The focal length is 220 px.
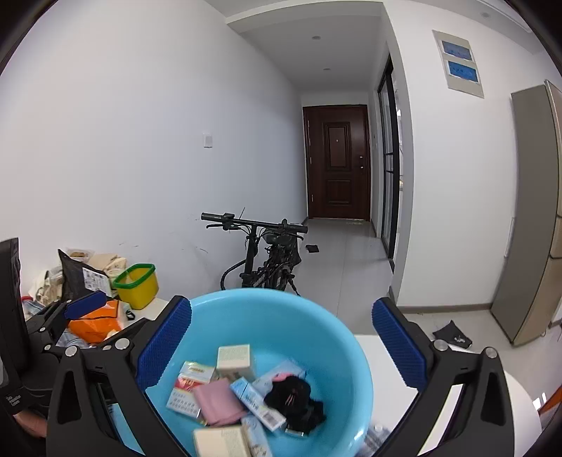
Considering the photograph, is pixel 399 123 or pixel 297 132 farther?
pixel 297 132

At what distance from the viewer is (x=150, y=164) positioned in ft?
2.692

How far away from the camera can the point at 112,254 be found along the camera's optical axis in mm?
577

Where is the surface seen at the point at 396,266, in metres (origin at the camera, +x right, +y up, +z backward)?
(0.924, -0.243, -1.521)

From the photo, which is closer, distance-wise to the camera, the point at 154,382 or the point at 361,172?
the point at 154,382

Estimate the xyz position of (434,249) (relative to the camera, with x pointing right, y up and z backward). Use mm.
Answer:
(1042, -91, -1182)

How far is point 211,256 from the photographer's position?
1326 mm

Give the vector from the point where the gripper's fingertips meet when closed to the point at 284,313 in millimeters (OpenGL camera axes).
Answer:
(5, -72, -159)

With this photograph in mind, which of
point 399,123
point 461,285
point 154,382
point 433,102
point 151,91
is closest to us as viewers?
point 154,382

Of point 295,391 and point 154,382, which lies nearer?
point 154,382

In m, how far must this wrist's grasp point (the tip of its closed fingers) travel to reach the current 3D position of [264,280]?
1.161

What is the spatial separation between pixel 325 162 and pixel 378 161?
3.589 feet

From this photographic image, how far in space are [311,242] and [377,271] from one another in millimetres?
1132

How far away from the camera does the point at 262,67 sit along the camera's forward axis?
1791mm

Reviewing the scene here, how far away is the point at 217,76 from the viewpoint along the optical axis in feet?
3.788

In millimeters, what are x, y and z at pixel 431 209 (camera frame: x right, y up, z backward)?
(961, 166, -1119)

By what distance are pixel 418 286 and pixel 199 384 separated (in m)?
1.550

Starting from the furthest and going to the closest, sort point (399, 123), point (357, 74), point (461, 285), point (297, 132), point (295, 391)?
point (297, 132)
point (357, 74)
point (399, 123)
point (461, 285)
point (295, 391)

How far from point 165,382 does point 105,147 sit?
2.693ft

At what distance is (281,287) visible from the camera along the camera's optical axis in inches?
66.15

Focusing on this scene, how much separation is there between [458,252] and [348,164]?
2.790 metres

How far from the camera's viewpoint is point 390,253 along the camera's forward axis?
2296mm

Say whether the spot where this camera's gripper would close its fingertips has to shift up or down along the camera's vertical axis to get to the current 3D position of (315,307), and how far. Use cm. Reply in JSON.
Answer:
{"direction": "down", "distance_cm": 5.6}

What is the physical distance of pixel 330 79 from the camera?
2.619m

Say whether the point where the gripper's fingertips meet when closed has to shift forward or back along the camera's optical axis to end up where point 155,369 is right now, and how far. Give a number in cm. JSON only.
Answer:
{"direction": "back", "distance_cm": 6.4}

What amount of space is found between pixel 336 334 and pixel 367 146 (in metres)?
3.813

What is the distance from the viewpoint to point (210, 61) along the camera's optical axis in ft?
3.398
